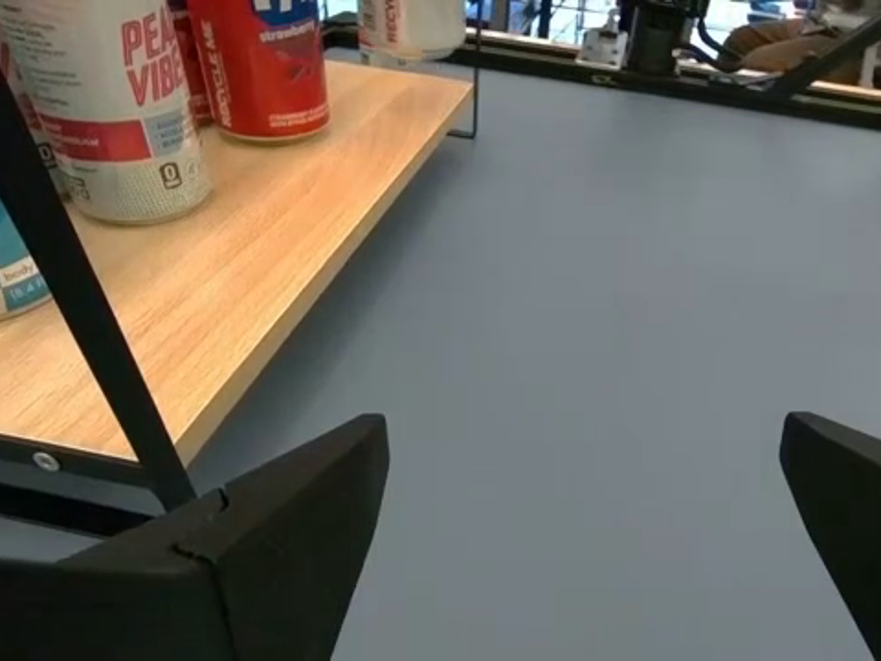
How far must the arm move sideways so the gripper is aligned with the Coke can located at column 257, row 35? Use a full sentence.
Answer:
The sideways correction needed to align the end effector with the Coke can located at column 257, row 35 is 15.8 centimeters left.
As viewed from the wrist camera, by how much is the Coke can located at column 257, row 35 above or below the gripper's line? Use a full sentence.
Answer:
In gripper coordinates, the vertical delta from the gripper's pointing axis to the Coke can located at column 257, row 35 is 9.9 centimeters up.
